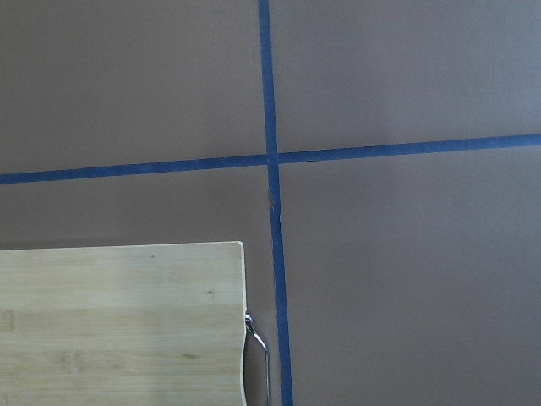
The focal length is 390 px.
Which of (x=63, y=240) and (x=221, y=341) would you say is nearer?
(x=221, y=341)

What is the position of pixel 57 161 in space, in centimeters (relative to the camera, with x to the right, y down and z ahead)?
(-20.8, -3.9, 37.9)

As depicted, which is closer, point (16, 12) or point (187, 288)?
point (187, 288)

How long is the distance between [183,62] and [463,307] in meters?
0.346

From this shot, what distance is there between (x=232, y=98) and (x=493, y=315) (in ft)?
1.015

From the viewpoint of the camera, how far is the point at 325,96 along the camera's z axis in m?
0.368

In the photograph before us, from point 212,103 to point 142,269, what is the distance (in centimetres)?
16.8

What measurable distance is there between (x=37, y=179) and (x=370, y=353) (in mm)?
355

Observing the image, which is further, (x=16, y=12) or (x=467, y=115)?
(x=16, y=12)

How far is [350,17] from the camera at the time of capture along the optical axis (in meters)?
0.370

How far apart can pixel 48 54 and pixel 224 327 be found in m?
0.316

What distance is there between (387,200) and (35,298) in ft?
1.099

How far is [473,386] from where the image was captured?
344mm

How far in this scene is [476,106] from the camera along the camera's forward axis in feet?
1.177

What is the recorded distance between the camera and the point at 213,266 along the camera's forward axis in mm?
352

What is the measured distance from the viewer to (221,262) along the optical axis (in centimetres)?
35.3

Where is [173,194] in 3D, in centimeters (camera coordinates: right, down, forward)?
(-9.3, -0.6, 37.0)

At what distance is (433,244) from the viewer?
1.161ft

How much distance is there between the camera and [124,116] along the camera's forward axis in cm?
37.8

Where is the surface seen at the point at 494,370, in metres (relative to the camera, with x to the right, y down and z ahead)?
(0.197, 0.150, 0.344)

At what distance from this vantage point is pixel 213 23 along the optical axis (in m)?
0.378
